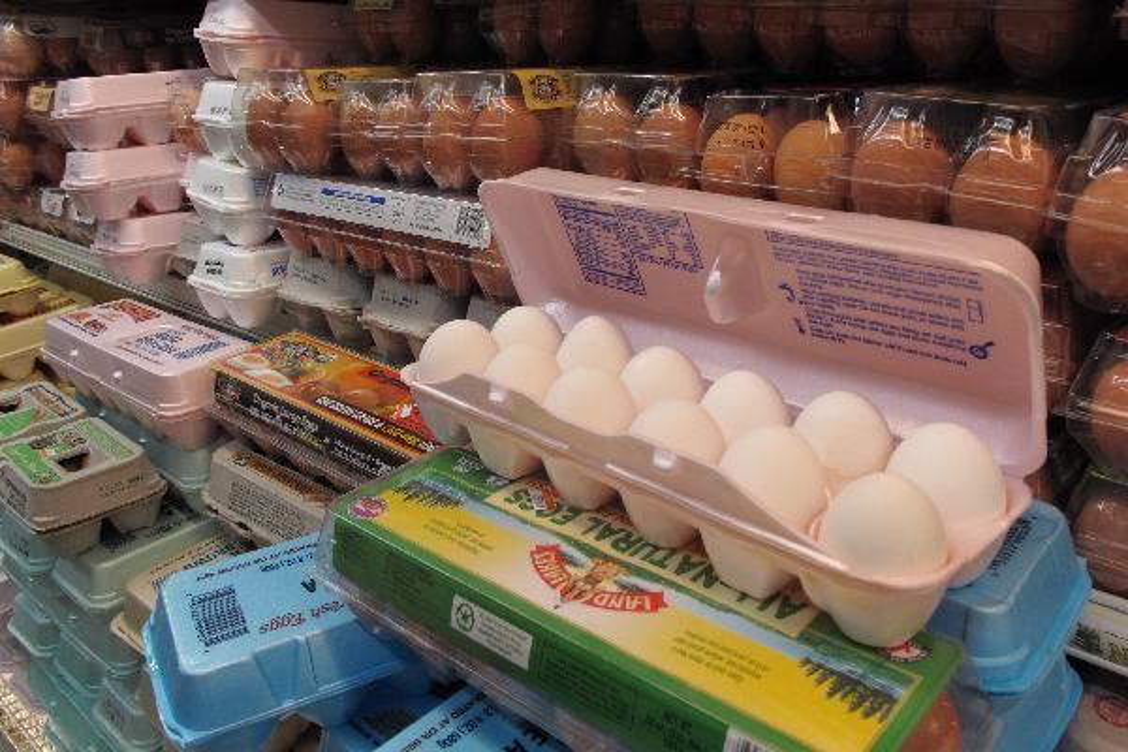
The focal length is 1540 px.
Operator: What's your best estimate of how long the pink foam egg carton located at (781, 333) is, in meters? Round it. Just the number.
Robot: 0.26
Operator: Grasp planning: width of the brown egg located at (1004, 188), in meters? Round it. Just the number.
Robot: 0.05
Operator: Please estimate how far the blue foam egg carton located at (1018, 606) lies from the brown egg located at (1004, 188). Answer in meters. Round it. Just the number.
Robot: 0.19
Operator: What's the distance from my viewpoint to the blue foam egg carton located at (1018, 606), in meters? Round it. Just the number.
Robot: 0.68
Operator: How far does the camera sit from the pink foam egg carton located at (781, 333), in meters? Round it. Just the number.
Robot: 0.78
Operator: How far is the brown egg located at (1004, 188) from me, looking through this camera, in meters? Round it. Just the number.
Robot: 0.72
